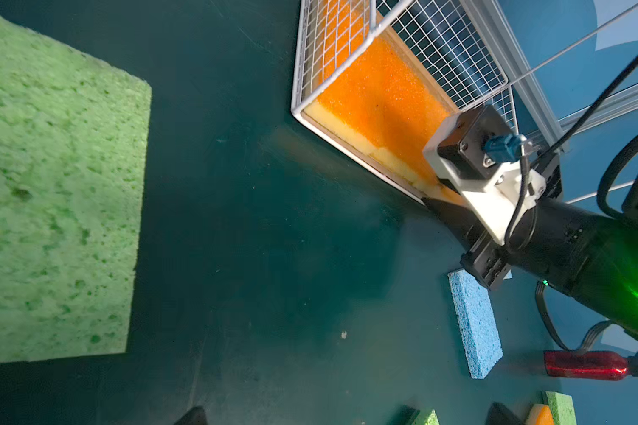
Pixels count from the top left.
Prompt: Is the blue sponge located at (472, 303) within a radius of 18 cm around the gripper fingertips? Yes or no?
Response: No.

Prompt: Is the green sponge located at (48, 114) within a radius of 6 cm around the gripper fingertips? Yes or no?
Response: No.

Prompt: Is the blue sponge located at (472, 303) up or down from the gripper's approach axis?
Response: Down.

